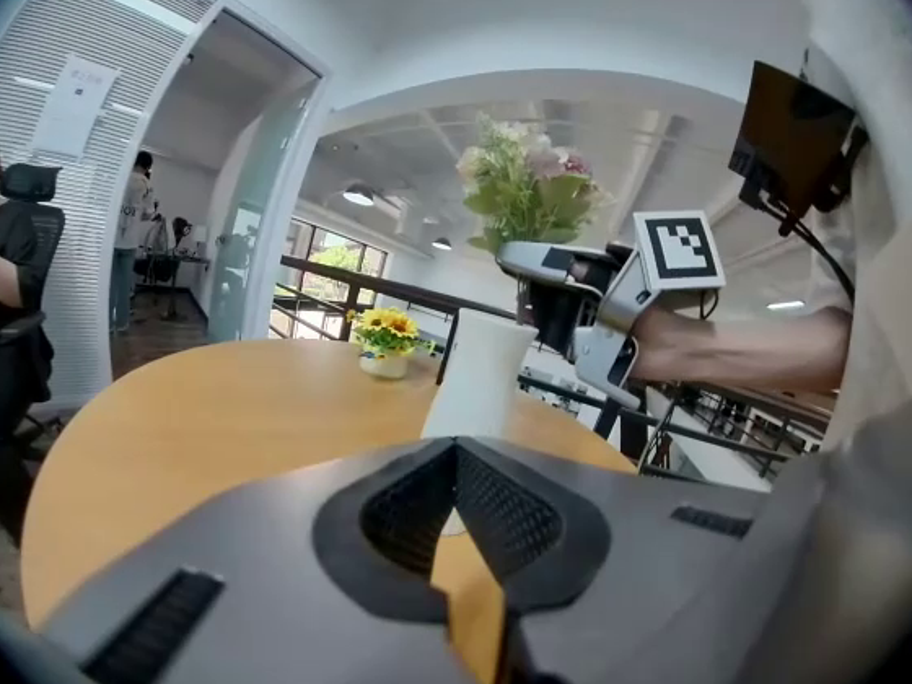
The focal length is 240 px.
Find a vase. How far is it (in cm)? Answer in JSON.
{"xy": [378, 365], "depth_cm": 55.5}
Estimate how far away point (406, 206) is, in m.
4.245
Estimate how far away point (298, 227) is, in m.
3.841
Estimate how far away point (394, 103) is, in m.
1.150
